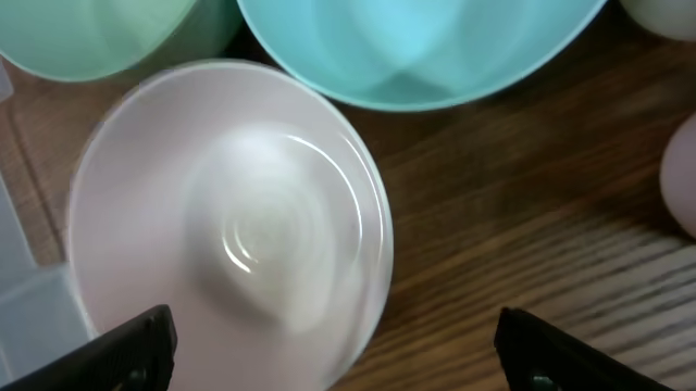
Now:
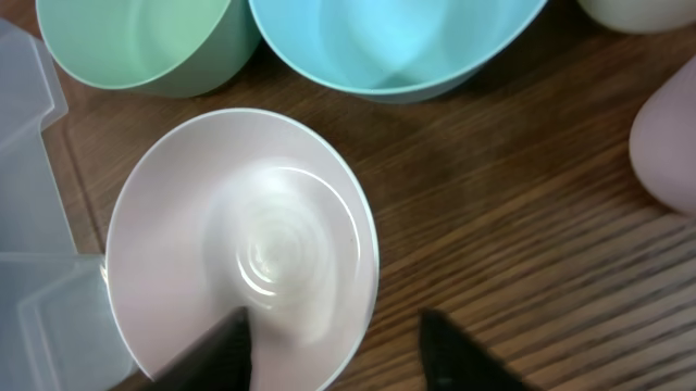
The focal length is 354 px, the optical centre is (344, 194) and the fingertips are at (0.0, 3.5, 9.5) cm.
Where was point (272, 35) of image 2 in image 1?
[258, 23]
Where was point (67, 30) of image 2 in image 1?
out of view
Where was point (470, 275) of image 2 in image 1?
[475, 301]
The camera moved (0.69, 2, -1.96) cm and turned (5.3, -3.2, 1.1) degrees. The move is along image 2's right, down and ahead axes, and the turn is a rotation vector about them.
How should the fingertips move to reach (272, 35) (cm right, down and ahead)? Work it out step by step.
In image 1: (258, 23)
Lens distortion: small
With the camera's turn undone = (258, 23) rotated by (-5.3, 3.2, -1.1) degrees = (279, 65)
Disparity in y = 65 - 35 = 30 px
Pixels from centre = 65 - 194 = -129 px
Depth = (focal length × move down - pixels from centre × move ahead) / disparity = (354 × 2 - (-129) × (-1.96)) / 30 = (708 - 252.84) / 30 = 455.16 / 30 = 15.2 cm
Right of the camera = (x - centre x) × depth / focal length = (272 - 344) × 15.2 / 354 = -3.1 cm
Down from the camera = (y - centre y) × depth / focal length = (35 - 194) × 15.2 / 354 = -6.8 cm
From the fingertips = (right, down, depth) - fingertips = (-3.1, -6.8, 15.2) - (0.0, 3.5, 9.5) = (-3.1, -10.3, 5.7) cm
If I closed now, would that point be between the fingertips? no
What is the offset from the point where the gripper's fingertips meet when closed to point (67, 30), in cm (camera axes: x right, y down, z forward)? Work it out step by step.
In image 1: out of view, so can't triangulate
Depth by eye ≈ 18.0 cm
Right of the camera ≈ -14.3 cm
Down from the camera ≈ -8.4 cm
From the fingertips = (right, down, depth) - fingertips = (-14.3, -8.4, 18.0) - (0.0, 3.5, 9.5) = (-14.3, -11.9, 8.5) cm
If I closed now, would that point be between the fingertips? no
